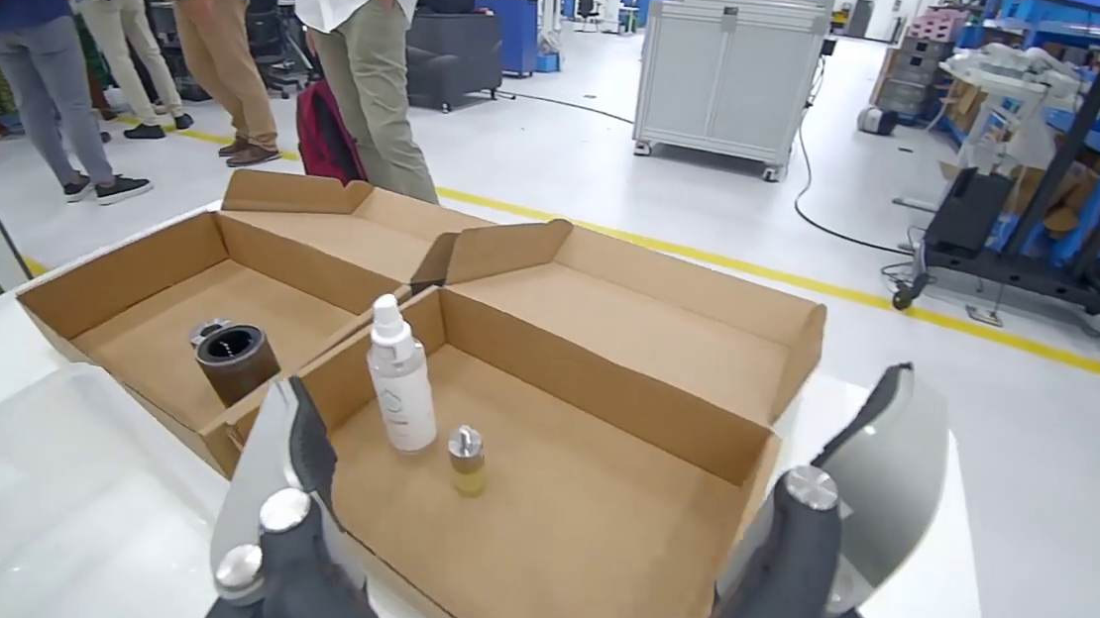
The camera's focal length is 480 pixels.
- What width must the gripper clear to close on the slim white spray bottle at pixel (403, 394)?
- 3.8cm.
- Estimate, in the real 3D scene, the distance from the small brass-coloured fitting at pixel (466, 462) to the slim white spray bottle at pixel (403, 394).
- 6.6cm.
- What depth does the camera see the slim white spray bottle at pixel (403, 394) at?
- 34.2cm.
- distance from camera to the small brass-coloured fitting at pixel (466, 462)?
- 33.8cm.
